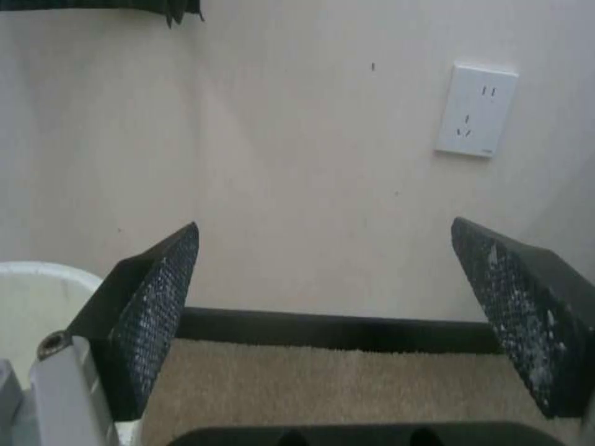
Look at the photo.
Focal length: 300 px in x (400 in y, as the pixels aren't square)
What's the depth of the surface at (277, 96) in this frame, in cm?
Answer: Roughly 40.2 cm.
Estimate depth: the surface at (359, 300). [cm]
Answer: Roughly 55.0 cm.
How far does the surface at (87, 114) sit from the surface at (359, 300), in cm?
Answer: Roughly 48.1 cm.
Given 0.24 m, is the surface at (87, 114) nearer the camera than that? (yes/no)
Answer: No.
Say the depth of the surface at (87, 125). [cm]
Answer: Roughly 42.0 cm.
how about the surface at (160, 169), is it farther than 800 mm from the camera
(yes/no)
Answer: No.
